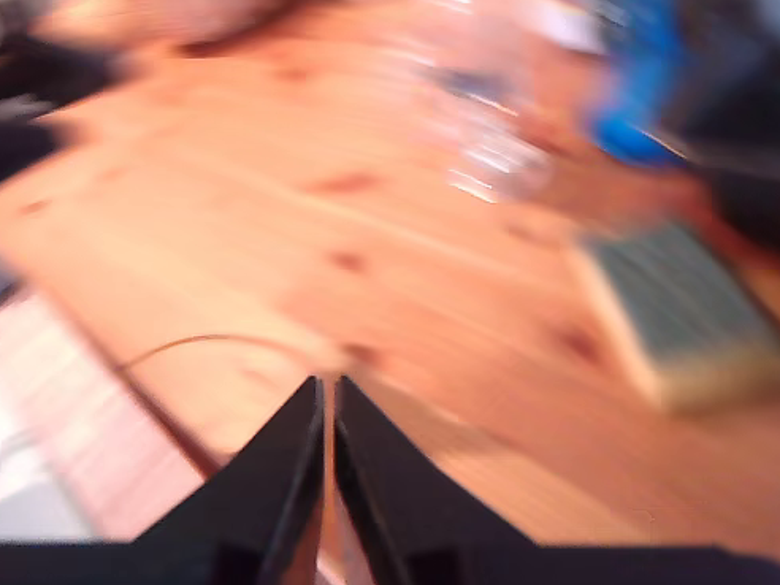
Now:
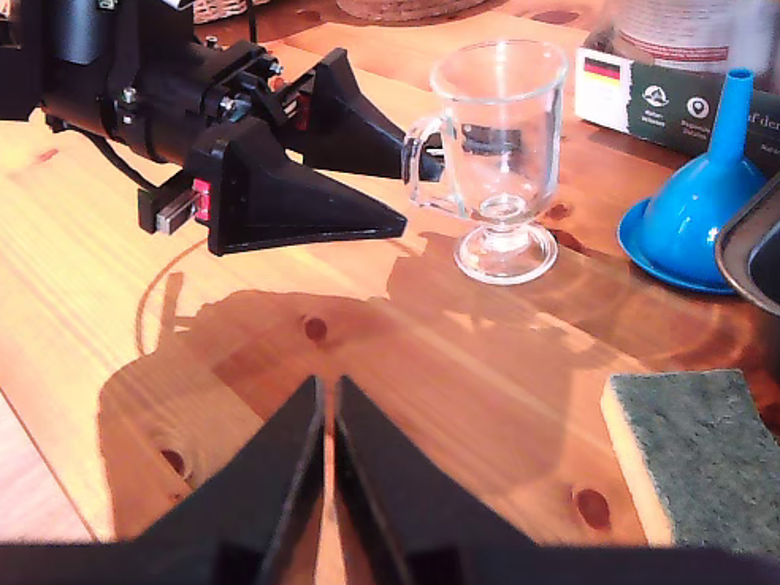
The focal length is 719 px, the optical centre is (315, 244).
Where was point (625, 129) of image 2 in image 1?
[600, 48]
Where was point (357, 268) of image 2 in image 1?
[381, 209]
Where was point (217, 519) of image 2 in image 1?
on the gripper
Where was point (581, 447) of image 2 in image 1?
[575, 307]
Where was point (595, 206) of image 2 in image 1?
[578, 119]
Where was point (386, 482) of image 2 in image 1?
on the gripper
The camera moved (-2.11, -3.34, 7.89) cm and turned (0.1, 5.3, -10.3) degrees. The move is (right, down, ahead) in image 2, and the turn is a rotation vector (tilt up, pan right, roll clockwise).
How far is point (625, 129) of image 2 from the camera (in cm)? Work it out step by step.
In image 1: (600, 48)
Lens distortion: small
Without the rotation = (600, 48) rotated by (-0.1, -5.3, 10.3) degrees = (555, 102)
Parallax in x = 555 - 625 = -70 px
Pixels from centre = 555 - 315 = 240 px
Depth = (focal length · move right - pixels from centre · move ahead) / parallax = (719 · (-2.11) - 240 · 7.89) / (-70) = (-1517.09 - 1893.6) / (-70) = -3410.69 / (-70) = 48.7 cm
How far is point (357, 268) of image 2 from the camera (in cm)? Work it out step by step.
In image 1: (381, 209)
Lens distortion: small
Without the rotation = (381, 209) rotated by (-0.1, -5.3, 10.3) degrees = (320, 217)
Parallax in y = 217 - 268 = -51 px
Pixels from centre = 217 - 244 = -27 px
Depth = (focal length · move down - pixels from centre · move ahead) / parallax = (719 · (-3.34) - (-27) · 7.89) / (-51) = (-2401.46 - (-213.03)) / (-51) = -2188.43 / (-51) = 42.9 cm
